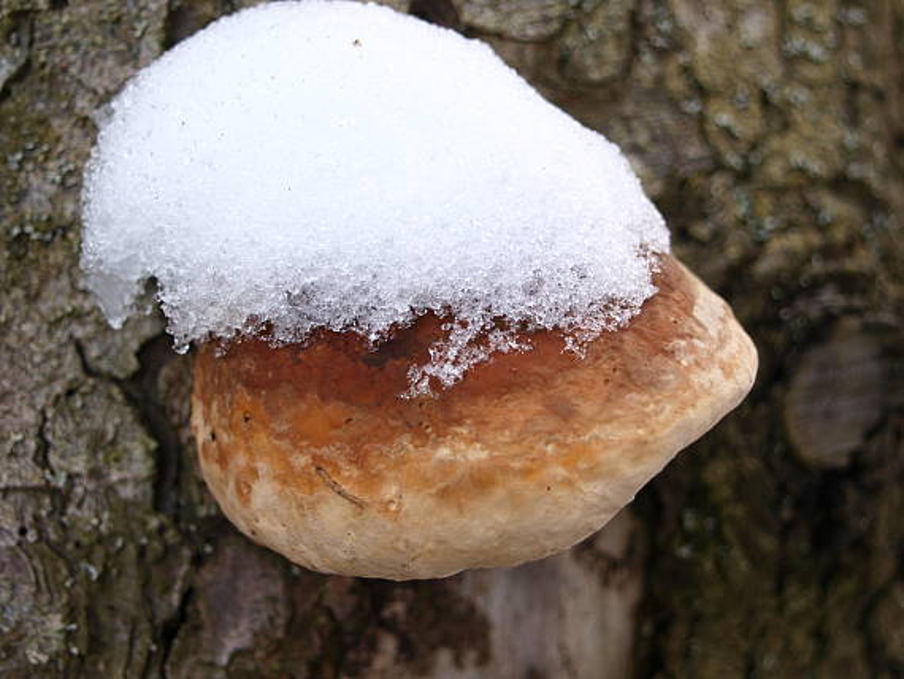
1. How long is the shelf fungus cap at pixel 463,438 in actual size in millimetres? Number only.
115
